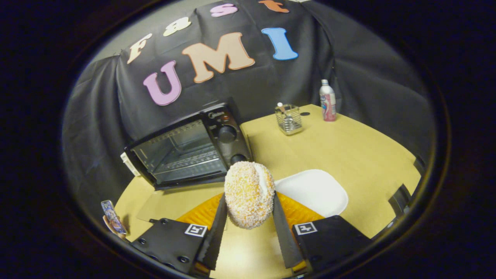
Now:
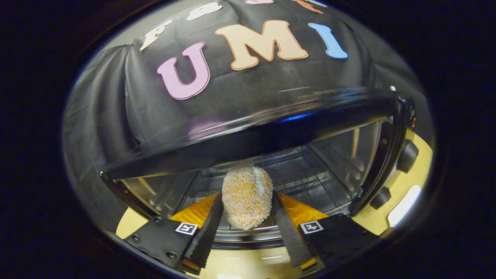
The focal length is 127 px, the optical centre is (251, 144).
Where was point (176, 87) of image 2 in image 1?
[158, 96]
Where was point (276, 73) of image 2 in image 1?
[228, 81]
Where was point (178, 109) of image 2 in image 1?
[161, 112]
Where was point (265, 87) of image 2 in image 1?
[219, 93]
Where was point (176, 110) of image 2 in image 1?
[160, 112]
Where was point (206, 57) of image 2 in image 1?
[177, 73]
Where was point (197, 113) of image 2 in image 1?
[175, 115]
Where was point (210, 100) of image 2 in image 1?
[183, 105]
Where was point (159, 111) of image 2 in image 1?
[147, 114]
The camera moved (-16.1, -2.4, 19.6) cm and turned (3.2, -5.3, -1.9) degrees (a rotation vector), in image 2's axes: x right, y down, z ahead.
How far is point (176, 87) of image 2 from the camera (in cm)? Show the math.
Same point in image 1: (158, 96)
Lens distortion: too large to triangulate
Depth ~ 47.2 cm
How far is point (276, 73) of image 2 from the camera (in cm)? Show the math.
Same point in image 1: (228, 81)
Lens distortion: too large to triangulate
Depth ~ 43.2 cm
